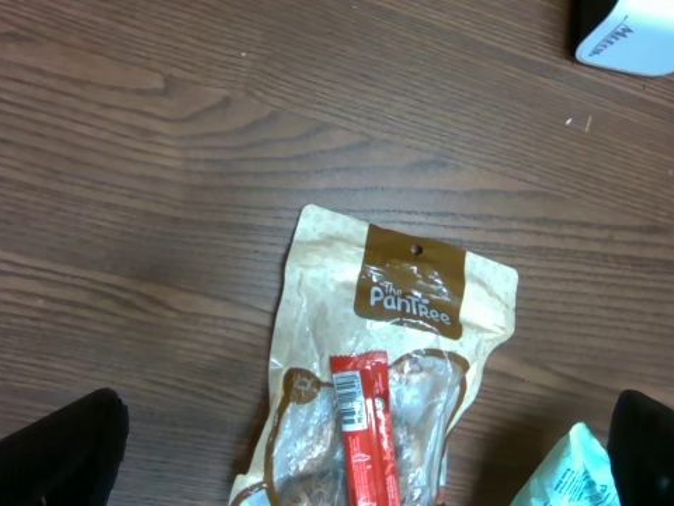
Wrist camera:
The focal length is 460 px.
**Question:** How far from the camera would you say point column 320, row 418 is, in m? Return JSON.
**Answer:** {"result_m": 0.265}

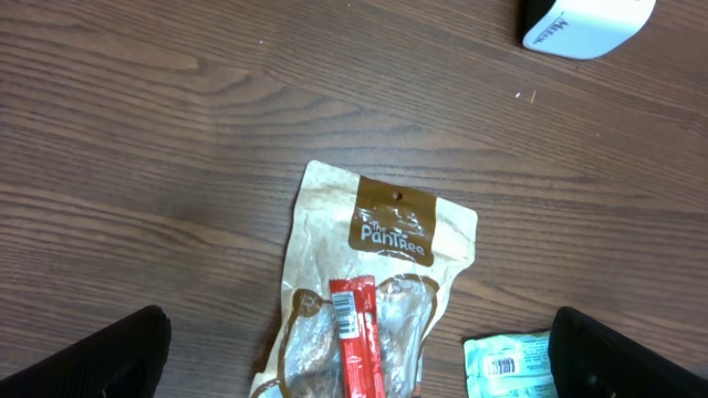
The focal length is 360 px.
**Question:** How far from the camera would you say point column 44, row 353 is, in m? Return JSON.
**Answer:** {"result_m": 0.243}

